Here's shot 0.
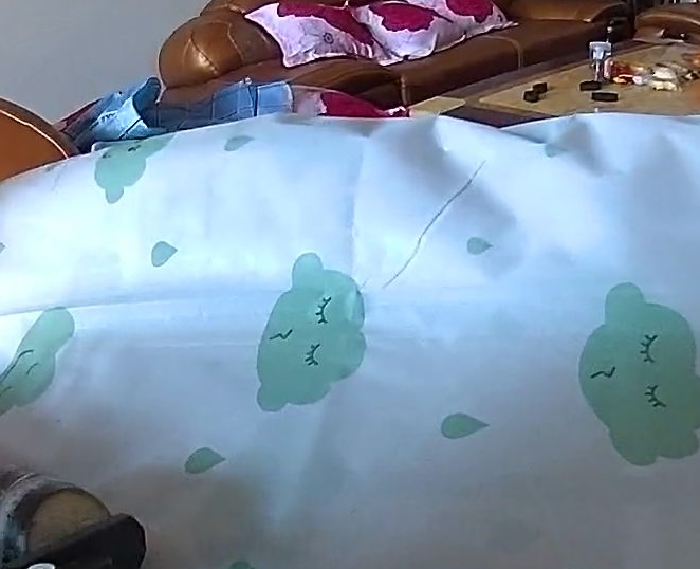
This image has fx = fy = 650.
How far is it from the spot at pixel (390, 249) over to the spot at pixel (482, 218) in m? approximately 0.036 m
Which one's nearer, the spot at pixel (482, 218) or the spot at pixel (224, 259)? the spot at pixel (482, 218)
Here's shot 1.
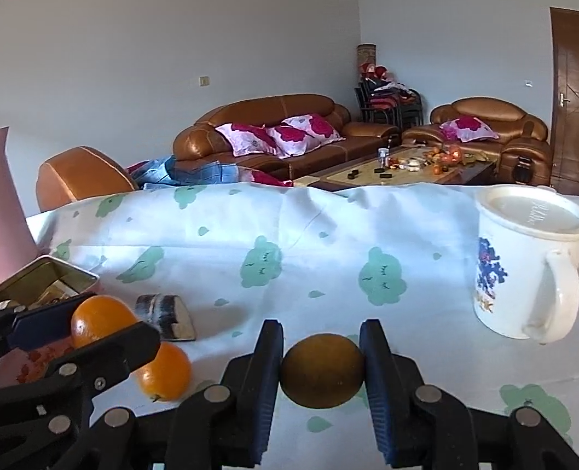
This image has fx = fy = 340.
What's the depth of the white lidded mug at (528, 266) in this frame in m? approximately 0.177 m
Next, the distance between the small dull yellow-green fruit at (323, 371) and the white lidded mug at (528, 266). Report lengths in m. approximately 0.166 m
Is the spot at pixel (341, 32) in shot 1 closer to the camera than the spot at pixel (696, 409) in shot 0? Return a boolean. false
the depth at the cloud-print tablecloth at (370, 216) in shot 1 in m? approximately 0.334 m
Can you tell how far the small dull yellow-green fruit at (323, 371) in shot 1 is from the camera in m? approximately 0.099 m
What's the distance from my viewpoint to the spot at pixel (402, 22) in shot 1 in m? approximately 3.590 m
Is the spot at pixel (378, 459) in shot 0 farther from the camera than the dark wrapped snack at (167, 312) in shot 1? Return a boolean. false
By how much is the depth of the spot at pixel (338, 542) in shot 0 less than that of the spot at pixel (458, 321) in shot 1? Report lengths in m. 0.070 m
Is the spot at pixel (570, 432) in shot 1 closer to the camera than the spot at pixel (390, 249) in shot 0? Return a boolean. true
